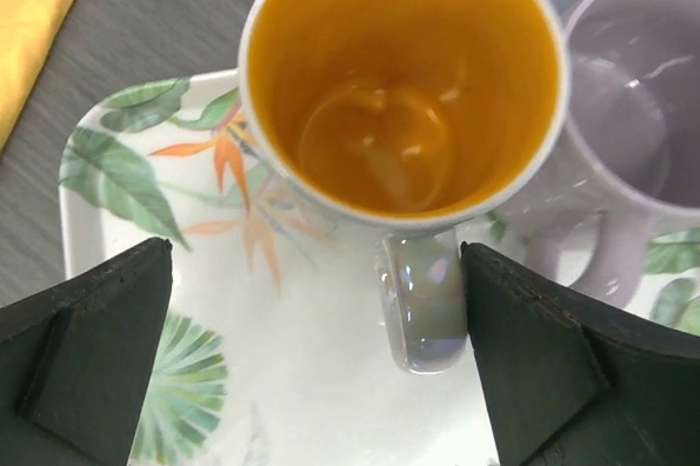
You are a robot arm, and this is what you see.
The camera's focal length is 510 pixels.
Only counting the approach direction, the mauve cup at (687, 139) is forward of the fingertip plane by 8.3cm.
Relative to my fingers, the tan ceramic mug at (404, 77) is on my right.
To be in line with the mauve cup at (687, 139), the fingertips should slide 16.7cm to the right.
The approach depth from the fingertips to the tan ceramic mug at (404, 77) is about 10.6cm.
